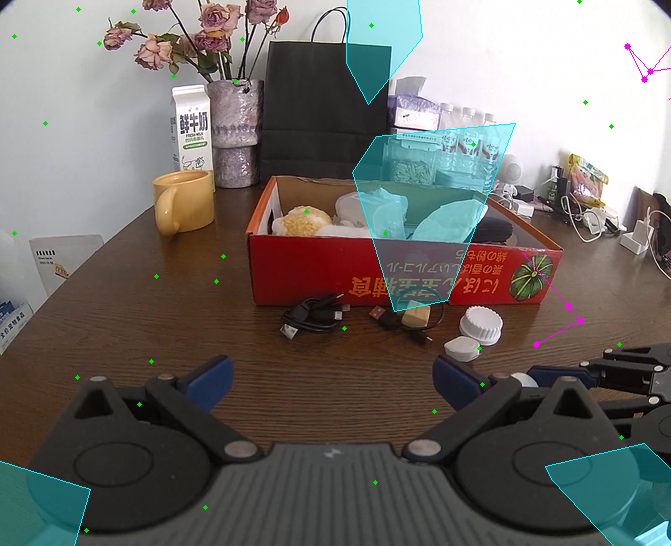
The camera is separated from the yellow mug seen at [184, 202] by 0.40 m.
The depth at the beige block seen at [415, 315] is 0.26 m.
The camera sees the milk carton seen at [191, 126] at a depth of 0.51 m.
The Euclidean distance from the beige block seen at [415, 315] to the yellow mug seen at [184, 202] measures 0.34 m.
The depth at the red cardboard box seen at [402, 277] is 0.27 m.
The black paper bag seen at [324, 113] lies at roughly 0.57 m from the camera.
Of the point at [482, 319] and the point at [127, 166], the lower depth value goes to the point at [482, 319].
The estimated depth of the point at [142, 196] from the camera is 0.73 m.
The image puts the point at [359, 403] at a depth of 0.20 m.
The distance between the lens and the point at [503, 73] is 0.60 m.
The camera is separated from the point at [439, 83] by 0.63 m.
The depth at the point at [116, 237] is 0.41 m.
